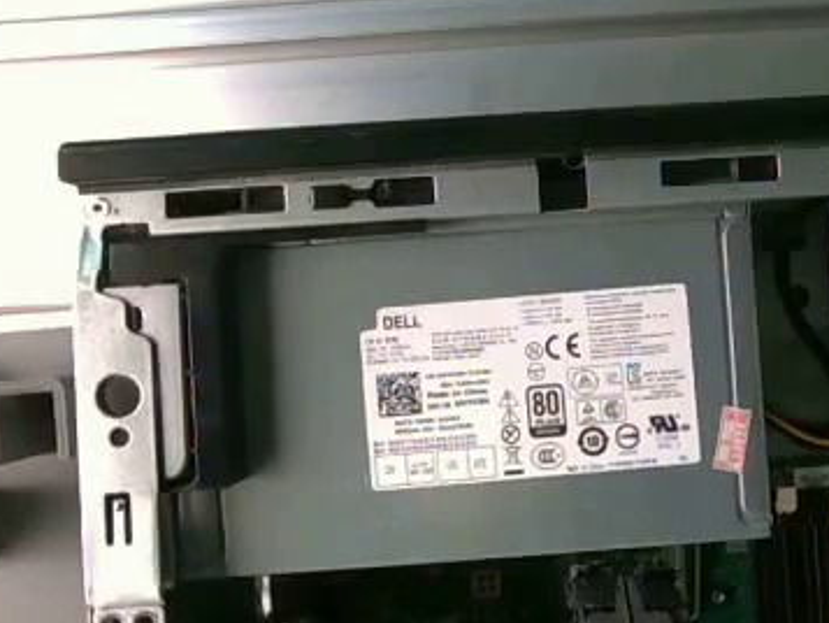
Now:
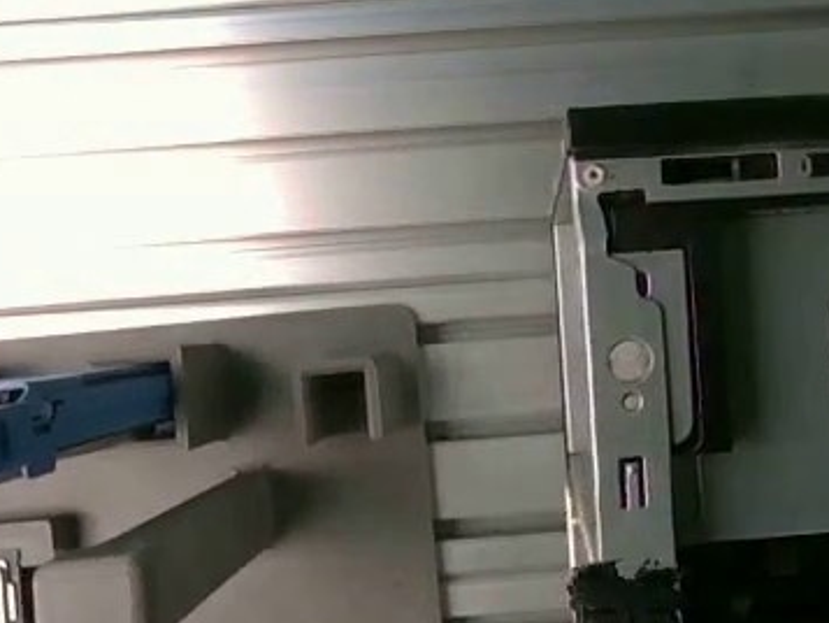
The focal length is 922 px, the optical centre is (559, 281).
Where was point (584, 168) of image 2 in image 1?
[88, 201]
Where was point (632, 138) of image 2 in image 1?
[134, 171]
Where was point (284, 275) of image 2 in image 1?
[9, 292]
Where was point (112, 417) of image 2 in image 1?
out of view
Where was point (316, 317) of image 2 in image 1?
[37, 334]
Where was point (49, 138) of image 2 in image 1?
out of view
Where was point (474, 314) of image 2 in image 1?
hidden
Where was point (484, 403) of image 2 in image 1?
hidden
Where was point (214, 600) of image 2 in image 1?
out of view
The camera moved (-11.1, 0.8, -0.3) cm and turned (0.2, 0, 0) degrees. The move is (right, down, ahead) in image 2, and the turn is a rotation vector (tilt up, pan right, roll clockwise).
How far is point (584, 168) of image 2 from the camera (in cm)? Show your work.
Match in image 1: (88, 201)
Lens distortion: small
With the camera's turn undone = (88, 201) rotated by (-0.2, 0, 0) degrees = (88, 204)
Parallax in x = 88 - 584 = -496 px
Pixels from centre = 88 - 559 = -471 px
Depth = (focal length · move right - pixels from centre · move ahead) / parallax = (922 · (-11.1) - (-471) · (-0.3)) / (-496) = (-10234.2 - 141.3) / (-496) = -10375.5 / (-496) = 20.9 cm
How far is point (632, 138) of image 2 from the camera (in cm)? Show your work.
Match in image 1: (134, 171)
Lens distortion: small
With the camera's turn undone = (134, 171) rotated by (-0.2, 0, 0) degrees = (134, 174)
Parallax in x = 134 - 632 = -498 px
Pixels from centre = 134 - 559 = -425 px
Depth = (focal length · move right - pixels from centre · move ahead) / parallax = (922 · (-11.1) - (-425) · (-0.3)) / (-498) = (-10234.2 - 127.5) / (-498) = -10361.7 / (-498) = 20.8 cm
